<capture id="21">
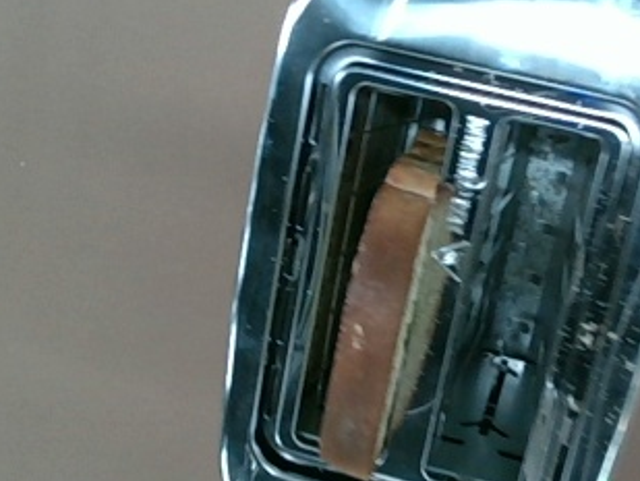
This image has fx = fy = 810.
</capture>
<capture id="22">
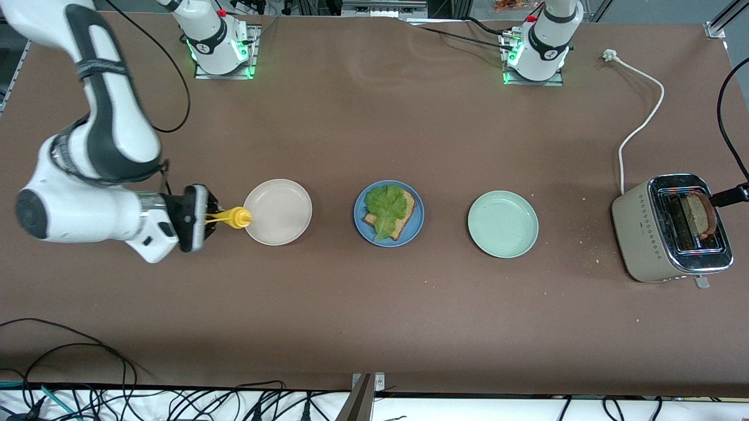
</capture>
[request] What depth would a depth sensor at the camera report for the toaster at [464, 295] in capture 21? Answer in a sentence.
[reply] The range from the camera to the toaster at [464, 295] in capture 21 is 29.2 cm.
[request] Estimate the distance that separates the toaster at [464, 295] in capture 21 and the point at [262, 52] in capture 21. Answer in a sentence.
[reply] The point at [262, 52] in capture 21 lies at a distance from the toaster at [464, 295] in capture 21 of about 24.0 cm.
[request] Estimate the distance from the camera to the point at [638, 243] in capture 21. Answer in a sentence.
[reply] Looking through the camera, the point at [638, 243] in capture 21 is about 25.8 cm away.
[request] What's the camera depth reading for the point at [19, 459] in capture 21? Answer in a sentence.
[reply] Looking through the camera, the point at [19, 459] in capture 21 is about 58.7 cm away.
